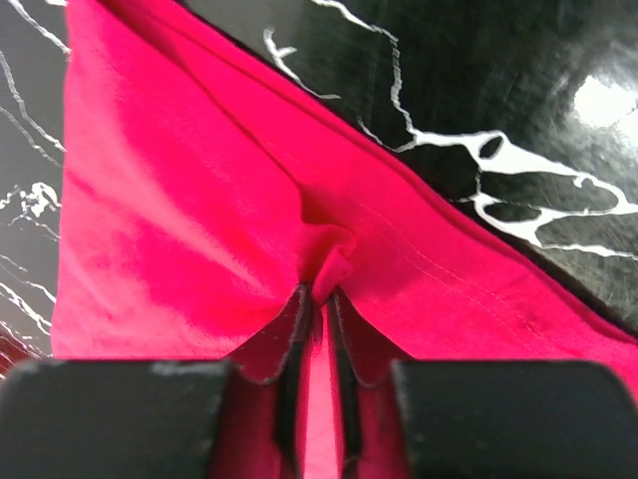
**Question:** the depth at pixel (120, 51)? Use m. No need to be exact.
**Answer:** approximately 0.13 m

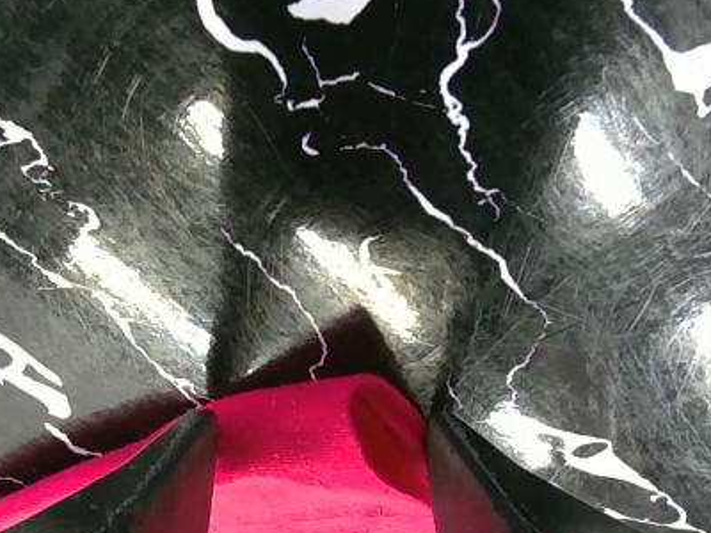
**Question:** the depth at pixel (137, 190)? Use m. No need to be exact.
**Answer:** approximately 0.12 m

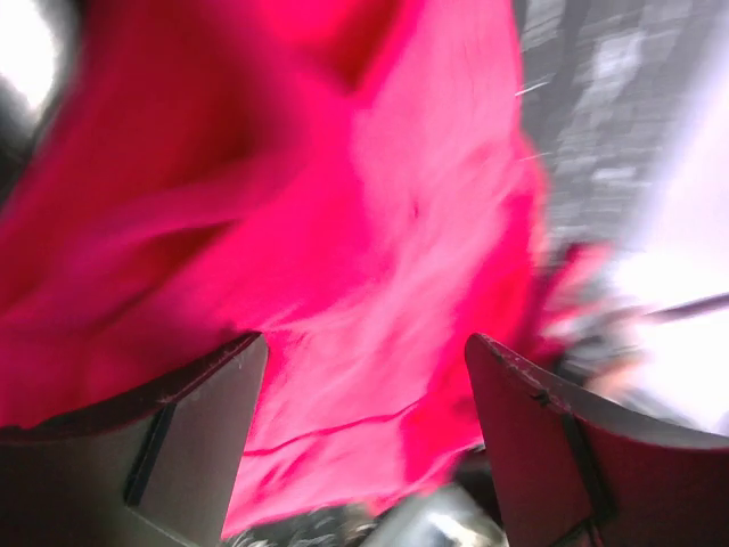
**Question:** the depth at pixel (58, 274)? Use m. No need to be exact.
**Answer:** approximately 0.09 m

